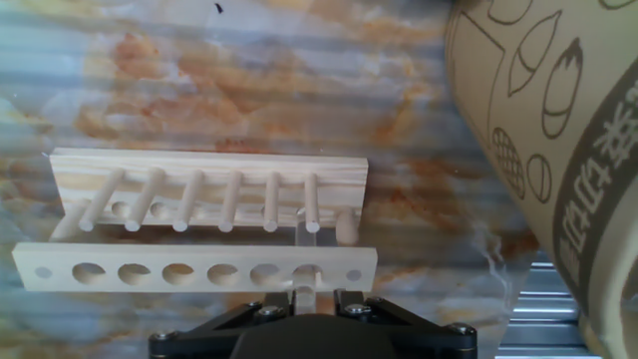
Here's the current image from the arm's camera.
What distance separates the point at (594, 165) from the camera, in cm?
14.8cm from the camera.
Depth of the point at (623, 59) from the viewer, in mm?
The depth is 145mm.
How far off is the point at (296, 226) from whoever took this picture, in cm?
37.3cm.
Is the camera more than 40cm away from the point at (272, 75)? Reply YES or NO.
NO
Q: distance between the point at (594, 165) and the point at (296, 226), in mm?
Close to 254mm.
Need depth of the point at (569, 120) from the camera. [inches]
It's 6.5in away.
